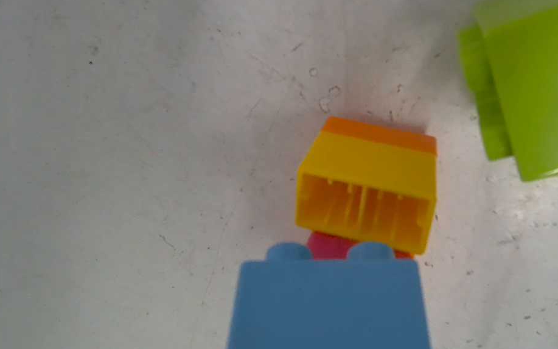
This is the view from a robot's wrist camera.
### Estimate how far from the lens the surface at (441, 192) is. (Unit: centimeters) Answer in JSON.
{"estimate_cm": 11.6}

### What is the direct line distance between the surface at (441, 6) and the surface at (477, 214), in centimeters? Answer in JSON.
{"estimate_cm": 5.8}

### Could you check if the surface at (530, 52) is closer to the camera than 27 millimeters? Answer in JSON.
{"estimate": false}

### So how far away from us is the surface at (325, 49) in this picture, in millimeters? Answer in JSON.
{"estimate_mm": 107}

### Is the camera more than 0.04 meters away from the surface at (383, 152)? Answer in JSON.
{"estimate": true}

